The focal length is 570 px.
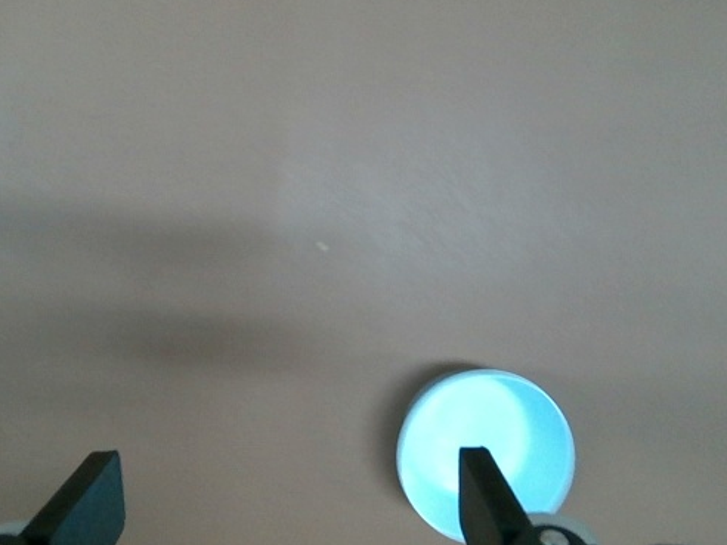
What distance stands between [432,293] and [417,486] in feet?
0.463

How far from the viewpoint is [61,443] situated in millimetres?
407

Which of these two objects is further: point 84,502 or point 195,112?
point 195,112

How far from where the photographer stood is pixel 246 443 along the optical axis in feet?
1.383

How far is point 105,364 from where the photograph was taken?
0.406 meters

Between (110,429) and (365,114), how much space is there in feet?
0.971

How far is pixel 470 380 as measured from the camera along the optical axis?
16.38 inches

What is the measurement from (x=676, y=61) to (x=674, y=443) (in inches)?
11.47

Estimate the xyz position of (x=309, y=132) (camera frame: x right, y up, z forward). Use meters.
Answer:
(-0.039, 0.102, 0.409)

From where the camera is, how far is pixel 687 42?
0.434 meters

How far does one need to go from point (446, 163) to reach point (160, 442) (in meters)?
0.294

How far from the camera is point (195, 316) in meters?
0.411

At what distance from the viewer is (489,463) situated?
0.141m

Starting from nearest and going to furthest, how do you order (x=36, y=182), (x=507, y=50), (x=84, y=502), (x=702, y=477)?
1. (x=84, y=502)
2. (x=36, y=182)
3. (x=507, y=50)
4. (x=702, y=477)

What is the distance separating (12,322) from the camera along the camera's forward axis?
1.302ft

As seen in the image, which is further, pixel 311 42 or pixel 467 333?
pixel 467 333

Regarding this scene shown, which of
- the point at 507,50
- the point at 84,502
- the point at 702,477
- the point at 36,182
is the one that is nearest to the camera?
the point at 84,502

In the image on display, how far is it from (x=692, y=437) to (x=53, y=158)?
52.2 cm

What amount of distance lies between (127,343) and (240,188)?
0.457 feet

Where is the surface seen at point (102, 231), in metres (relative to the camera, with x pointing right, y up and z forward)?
(-0.188, 0.030, 0.399)

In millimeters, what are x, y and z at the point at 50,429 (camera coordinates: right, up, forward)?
(-228, -114, 406)

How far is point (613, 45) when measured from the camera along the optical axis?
0.429m

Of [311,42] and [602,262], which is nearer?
[311,42]
